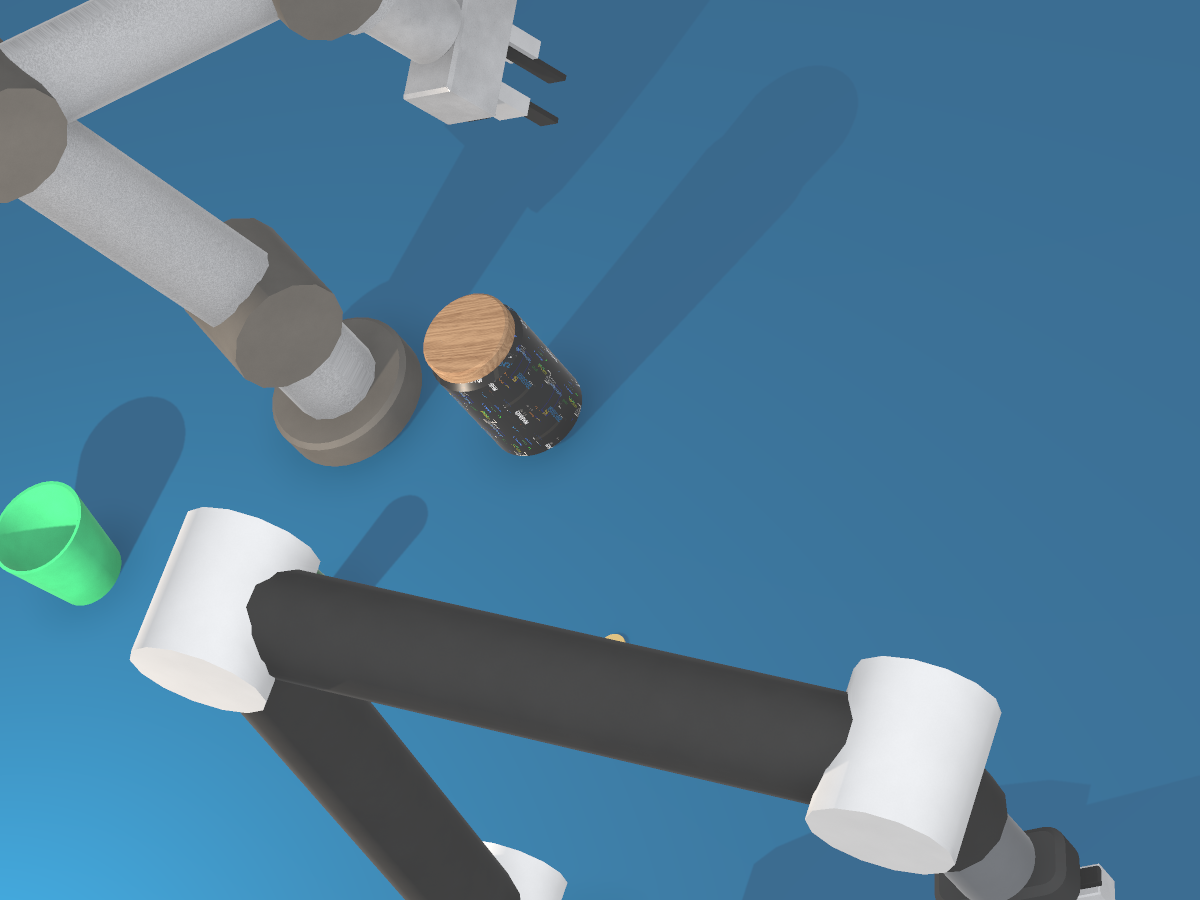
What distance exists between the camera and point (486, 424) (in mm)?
2883

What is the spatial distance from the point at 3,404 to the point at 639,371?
2.066ft

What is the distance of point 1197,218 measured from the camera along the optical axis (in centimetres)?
274.3

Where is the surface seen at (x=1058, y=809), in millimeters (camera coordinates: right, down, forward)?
(315, 247, 2548)

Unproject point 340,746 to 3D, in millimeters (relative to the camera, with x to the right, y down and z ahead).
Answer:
(-157, 179, 2238)

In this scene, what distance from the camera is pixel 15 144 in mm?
2634

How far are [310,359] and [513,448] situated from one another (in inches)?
6.84

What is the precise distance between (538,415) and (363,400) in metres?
0.178

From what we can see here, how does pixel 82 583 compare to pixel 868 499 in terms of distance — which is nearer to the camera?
pixel 868 499

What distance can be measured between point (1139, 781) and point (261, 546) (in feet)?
2.377

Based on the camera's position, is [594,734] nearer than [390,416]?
Yes

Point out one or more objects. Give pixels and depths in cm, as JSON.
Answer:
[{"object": "cup", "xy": [57, 544], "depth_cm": 307.6}]

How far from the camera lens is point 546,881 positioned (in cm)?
254.4

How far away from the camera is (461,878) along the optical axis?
2430mm

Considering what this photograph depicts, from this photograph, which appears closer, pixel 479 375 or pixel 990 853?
pixel 990 853

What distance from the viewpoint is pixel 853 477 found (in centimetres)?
276.8

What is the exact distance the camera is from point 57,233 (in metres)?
3.298

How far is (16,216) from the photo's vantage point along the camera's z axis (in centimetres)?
333.4
